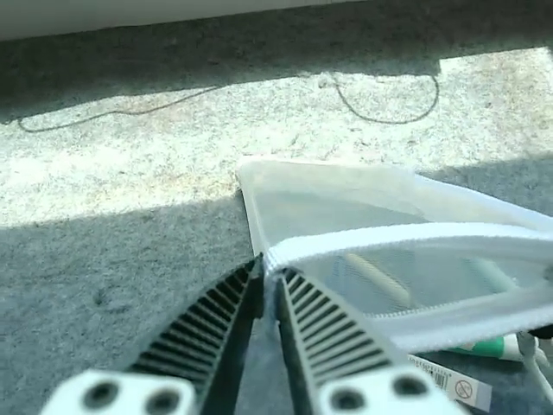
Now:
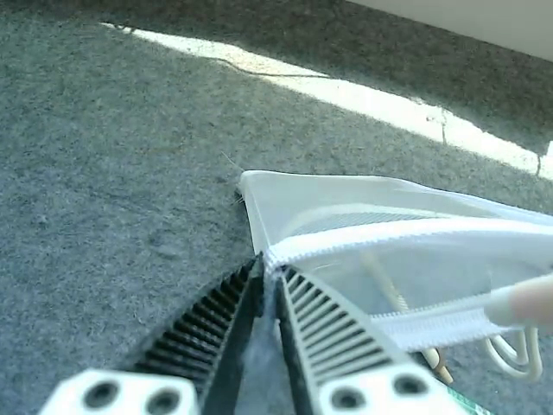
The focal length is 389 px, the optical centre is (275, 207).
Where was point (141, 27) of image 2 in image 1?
[27, 114]
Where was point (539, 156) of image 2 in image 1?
[433, 76]
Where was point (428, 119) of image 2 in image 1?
[320, 86]
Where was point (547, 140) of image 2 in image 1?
[435, 60]
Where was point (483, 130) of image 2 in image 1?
[374, 75]
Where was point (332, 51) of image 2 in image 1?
[211, 64]
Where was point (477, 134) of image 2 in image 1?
[370, 81]
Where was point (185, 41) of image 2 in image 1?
[72, 110]
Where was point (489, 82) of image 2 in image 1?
[363, 33]
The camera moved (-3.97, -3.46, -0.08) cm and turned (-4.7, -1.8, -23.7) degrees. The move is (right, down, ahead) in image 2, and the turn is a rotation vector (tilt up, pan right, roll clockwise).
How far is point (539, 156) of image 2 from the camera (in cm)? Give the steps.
Same point in image 1: (433, 76)
Lens distortion: small
Without the rotation = (433, 76) rotated by (4.7, 1.8, 23.7) degrees = (499, 119)
Shift in x = 499 − 539 = -40 px
Pixels from centre = 499 − 275 = 224 px
Depth = (focal length × move right − pixels from centre × move ahead) / shift = (389 × (-3.97) − 224 × (-0.08)) / (-40) = (-1544.33 − (-17.92)) / (-40) = -1526.41 / (-40) = 38.2 cm
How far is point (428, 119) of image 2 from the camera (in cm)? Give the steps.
Same point in image 1: (320, 86)
Lens distortion: small
Without the rotation = (320, 86) rotated by (4.7, 1.8, 23.7) degrees = (387, 82)
Shift in x = 387 − 428 = -41 px
Pixels from centre = 387 − 275 = 112 px
Depth = (focal length × move right − pixels from centre × move ahead) / shift = (389 × (-3.97) − 112 × (-0.08)) / (-41) = (-1544.33 − (-8.96)) / (-41) = -1535.37 / (-41) = 37.4 cm
